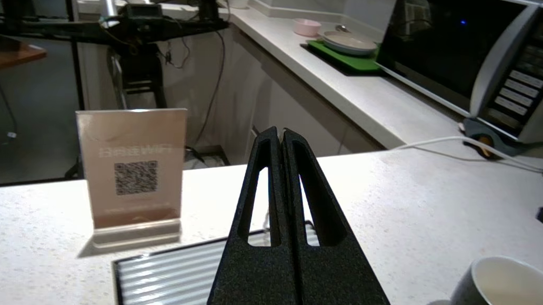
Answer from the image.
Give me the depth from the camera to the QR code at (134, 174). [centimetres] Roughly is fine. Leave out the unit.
36
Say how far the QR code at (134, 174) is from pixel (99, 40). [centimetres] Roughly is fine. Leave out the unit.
104
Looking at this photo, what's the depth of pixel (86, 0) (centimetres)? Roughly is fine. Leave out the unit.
135
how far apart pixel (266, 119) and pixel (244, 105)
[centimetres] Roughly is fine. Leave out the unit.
24
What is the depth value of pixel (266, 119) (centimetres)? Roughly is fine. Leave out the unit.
141
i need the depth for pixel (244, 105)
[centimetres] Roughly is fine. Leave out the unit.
161
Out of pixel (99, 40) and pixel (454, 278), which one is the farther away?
pixel (99, 40)
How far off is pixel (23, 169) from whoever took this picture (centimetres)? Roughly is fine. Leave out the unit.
163
